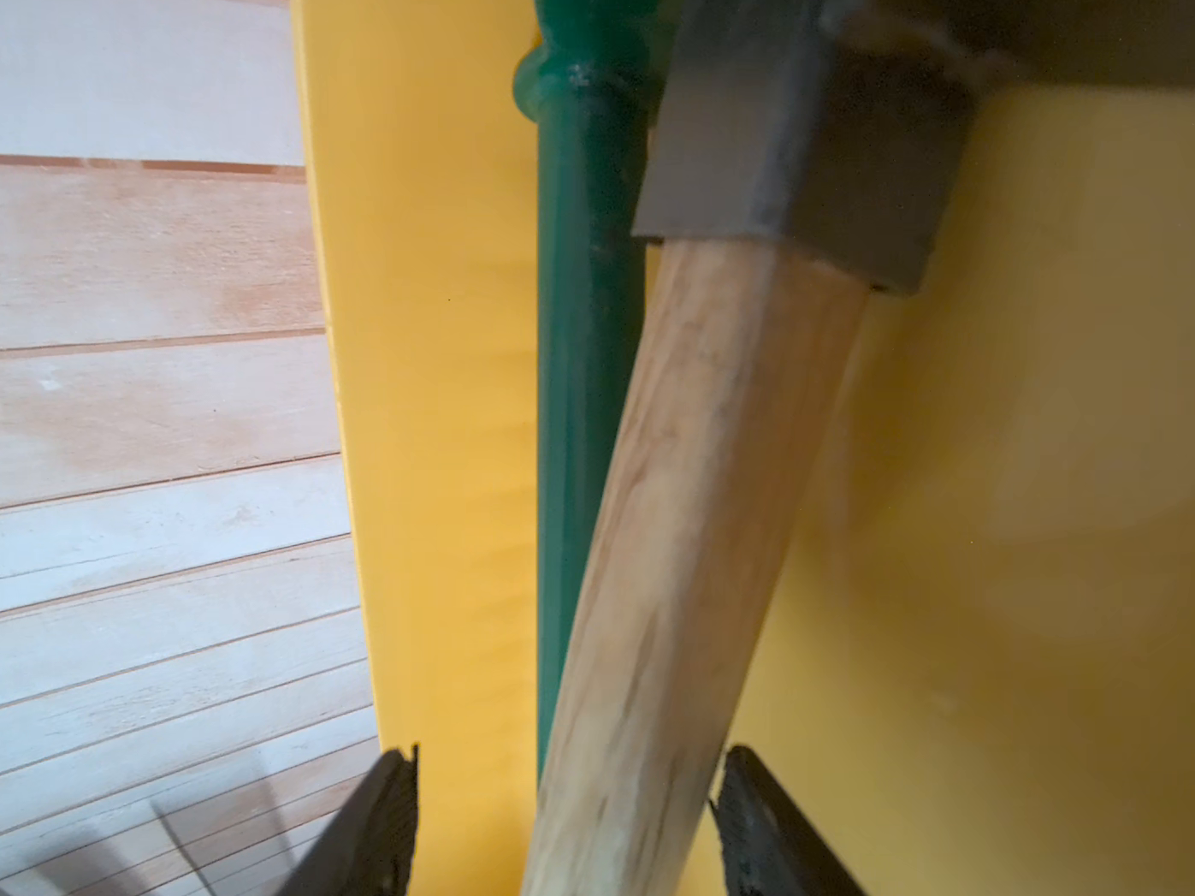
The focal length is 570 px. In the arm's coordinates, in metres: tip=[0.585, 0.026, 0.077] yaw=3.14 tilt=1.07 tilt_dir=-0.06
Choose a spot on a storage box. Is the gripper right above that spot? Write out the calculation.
Storage box: at (1113, 572)
Going straight down, the gripper lands at: (572, 783)
Offset right in the picture ≈ 0.039 m
Offset up in the picture ≈ 0.045 m
Picture right, in the arm's axes = (cos(yaw), sin(yaw)) = (cos(3.14), sin(3.14)) = (-1.000, 0.002)
Picture up, in the arm's axes = (-sin(yaw), cos(yaw)) = (-0.002, -1.000)
Move = offset right * picture right + offset up * picture up = 0.039 * (-1.000, 0.002) + 0.045 * (-0.002, -1.000) = (-0.039, -0.045) m
Target = tip + move = (0.585, 0.026) + (-0.039, -0.045) = (0.546, -0.019) m
Distance to move = sqrt((-0.039)^2 + (-0.045)^2) = 0.060 m
Lined up (within 0.02 m)? 0.060 >= 0.02, so no
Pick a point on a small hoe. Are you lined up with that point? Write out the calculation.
Small hoe: at (677, 520)
Going straight down, the gripper lands at: (572, 783)
Offset right in the picture ≈ 0.008 m
Offset up in the picture ≈ 0.047 m
Picture right, in the arm's axes = (cos(yaw), sin(yaw)) = (cos(3.14), sin(3.14)) = (-1.000, 0.002)
Picture up, in the arm's axes = (-sin(yaw), cos(yaw)) = (-0.002, -1.000)
Move = offset right * picture right + offset up * picture up = 0.008 * (-1.000, 0.002) + 0.047 * (-0.002, -1.000) = (-0.008, -0.047) m
Target = tip + move = (0.585, 0.026) + (-0.008, -0.047) = (0.577, -0.021) m
Distance to move = sqrt((-0.008)^2 + (-0.047)^2) = 0.048 m
Lined up (within 0.02 m)? 0.048 >= 0.02, so no
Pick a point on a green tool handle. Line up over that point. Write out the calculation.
Green tool handle: at (587, 396)
Going straight down, the gripper lands at: (572, 783)
Offset right in the picture ≈ -0.033 m (measured in the arm's xy plane; from this camera angle, the point appears right of the landing spot)
Offset up in the picture ≈ 0.050 m
Picture right, in the arm's axes = (cos(yaw), sin(yaw)) = (cos(3.14), sin(3.14)) = (-1.000, 0.002)
Picture up, in the arm's axes = (-sin(yaw), cos(yaw)) = (-0.002, -1.000)
Move = offset right * picture right + offset up * picture up = -0.033 * (-1.000, 0.002) + 0.050 * (-0.002, -1.000) = (0.033, -0.050) m
Target = tip + move = (0.585, 0.026) + (0.033, -0.050) = (0.618, -0.024) m
Distance to move = sqrt(0.033^2 + (-0.050)^2) = 0.060 m
Lined up already (within 0.02 m)? 0.060 >= 0.02, so no
